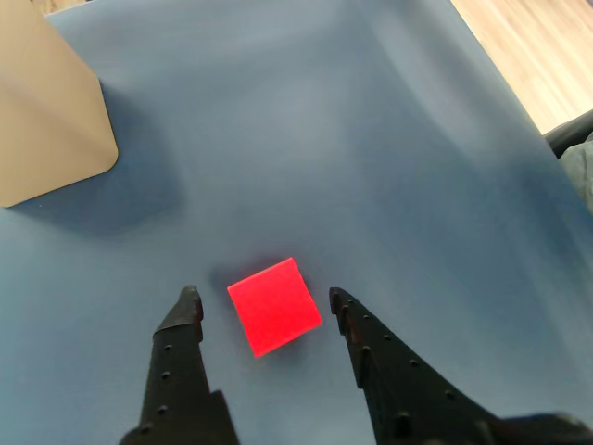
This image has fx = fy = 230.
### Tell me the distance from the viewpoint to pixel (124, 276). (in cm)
I'd say 14.8 cm.

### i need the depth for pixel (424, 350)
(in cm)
16.3 cm from the camera.

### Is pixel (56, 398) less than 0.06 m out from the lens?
nope

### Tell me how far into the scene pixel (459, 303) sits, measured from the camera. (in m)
Its depth is about 0.171 m.

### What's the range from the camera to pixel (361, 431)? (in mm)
Somewhere near 151 mm.

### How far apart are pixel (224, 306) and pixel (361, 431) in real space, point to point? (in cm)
12.3 cm

